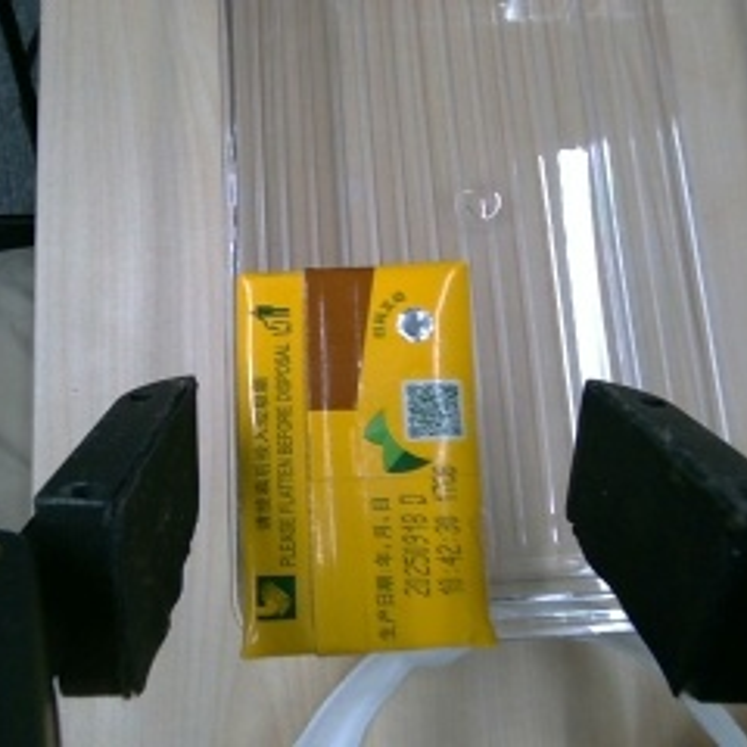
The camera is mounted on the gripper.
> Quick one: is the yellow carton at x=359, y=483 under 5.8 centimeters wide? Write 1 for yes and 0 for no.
1
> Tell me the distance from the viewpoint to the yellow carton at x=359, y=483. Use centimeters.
That's 10.8 centimeters.
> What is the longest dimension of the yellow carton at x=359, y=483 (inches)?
2.4 inches, roughly.
